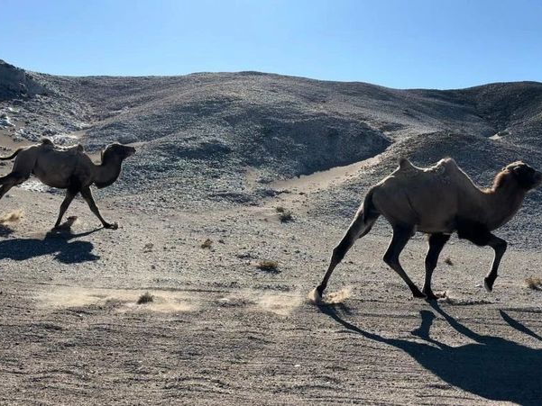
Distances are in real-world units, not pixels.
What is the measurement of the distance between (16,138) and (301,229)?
22140mm

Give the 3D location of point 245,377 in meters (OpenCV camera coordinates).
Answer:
(-0.28, 1.95, 7.14)

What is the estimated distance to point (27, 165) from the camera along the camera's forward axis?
17.6 meters

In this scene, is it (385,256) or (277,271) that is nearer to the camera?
(385,256)

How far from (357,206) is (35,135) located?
72.2ft

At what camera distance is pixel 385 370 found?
24.3 ft

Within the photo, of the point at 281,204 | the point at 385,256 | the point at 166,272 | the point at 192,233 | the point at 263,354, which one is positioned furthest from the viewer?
the point at 281,204

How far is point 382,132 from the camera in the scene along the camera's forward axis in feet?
146

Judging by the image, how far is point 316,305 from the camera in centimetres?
1054

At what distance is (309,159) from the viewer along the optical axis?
38866 mm

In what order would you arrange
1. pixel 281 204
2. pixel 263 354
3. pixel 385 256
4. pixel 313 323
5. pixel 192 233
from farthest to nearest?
pixel 281 204, pixel 192 233, pixel 385 256, pixel 313 323, pixel 263 354

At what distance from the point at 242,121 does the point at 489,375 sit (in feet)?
125

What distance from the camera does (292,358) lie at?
305 inches

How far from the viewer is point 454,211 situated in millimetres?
10795

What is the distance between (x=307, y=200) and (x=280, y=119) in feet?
56.7

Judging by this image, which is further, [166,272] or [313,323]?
[166,272]

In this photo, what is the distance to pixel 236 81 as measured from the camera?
6369cm

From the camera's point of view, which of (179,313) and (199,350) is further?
(179,313)

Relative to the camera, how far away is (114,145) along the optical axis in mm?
19321

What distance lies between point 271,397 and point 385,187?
5.27 m

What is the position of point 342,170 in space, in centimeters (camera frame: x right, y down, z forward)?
(417, -190, 3729)

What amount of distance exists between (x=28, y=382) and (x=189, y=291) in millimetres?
4699

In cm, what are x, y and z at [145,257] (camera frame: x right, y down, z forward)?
(-297, 128, 1536)
